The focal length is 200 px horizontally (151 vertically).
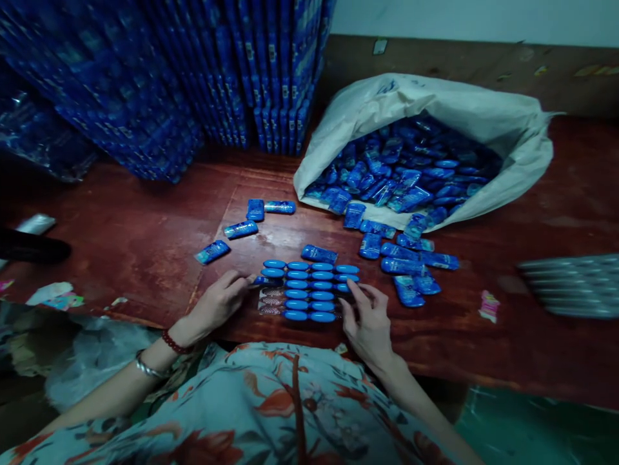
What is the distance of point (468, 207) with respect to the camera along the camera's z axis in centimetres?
43.3

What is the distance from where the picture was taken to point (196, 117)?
44.3cm

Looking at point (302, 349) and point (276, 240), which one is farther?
point (276, 240)

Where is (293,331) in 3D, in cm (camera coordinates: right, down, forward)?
(-3.2, 23.4, 36.3)

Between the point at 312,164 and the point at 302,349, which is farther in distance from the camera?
the point at 312,164

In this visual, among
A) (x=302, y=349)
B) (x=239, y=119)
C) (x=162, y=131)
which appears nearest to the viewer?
(x=302, y=349)

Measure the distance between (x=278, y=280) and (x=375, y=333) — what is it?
17.1cm

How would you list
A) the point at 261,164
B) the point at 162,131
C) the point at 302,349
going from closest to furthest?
1. the point at 302,349
2. the point at 162,131
3. the point at 261,164

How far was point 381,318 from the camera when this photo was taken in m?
0.310

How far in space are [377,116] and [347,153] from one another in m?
0.112

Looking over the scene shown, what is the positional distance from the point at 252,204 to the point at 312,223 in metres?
0.146

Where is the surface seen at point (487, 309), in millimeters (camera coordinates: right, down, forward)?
(318, 185, 434)

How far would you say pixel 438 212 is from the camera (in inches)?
18.28

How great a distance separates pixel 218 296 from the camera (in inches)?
10.38

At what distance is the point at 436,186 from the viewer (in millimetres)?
482

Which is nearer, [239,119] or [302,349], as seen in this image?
[302,349]

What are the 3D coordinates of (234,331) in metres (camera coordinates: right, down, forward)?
(-0.136, 0.235, 0.349)

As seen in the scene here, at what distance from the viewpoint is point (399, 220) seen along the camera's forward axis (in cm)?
47.6

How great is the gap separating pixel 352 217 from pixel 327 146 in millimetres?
191

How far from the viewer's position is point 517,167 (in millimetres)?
403

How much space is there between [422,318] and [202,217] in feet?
1.674

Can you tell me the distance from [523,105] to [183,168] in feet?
2.111

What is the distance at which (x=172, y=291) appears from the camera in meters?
0.357
